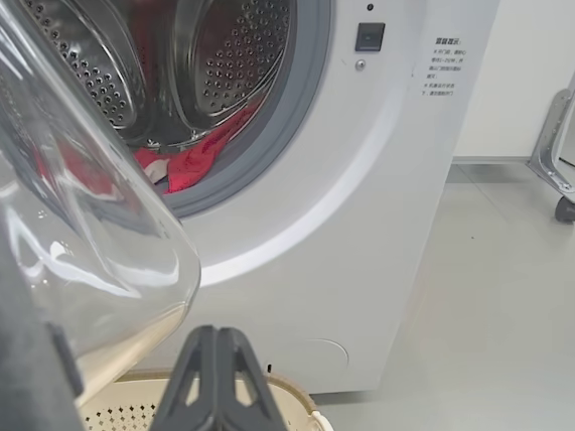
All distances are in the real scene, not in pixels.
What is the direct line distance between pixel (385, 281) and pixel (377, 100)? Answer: 7.8 inches.
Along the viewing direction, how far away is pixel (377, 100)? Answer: 18.1 inches.
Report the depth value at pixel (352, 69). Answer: 17.6 inches.
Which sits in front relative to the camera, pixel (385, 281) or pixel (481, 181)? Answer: Pixel (385, 281).
